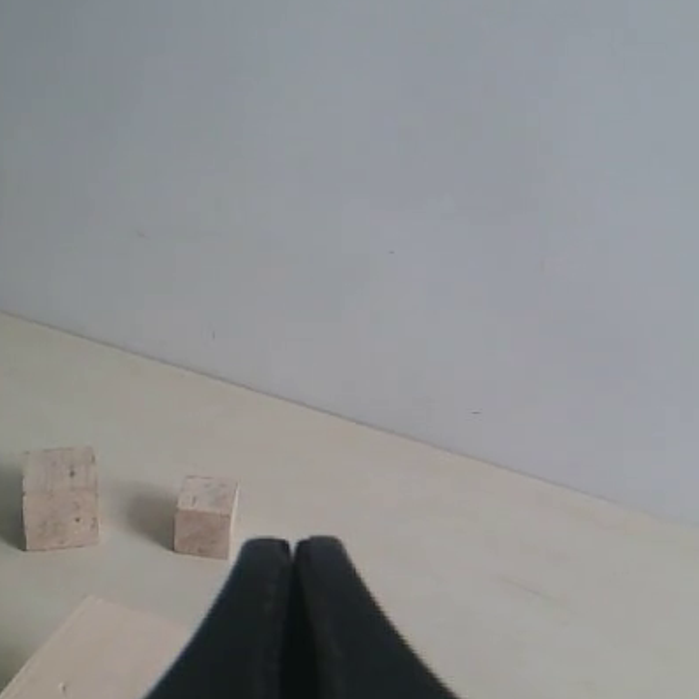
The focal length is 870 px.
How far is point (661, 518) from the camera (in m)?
0.701
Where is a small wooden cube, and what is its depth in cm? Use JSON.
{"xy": [208, 499], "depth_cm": 60.7}
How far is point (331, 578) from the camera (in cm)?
10.2
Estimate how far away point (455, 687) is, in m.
0.529
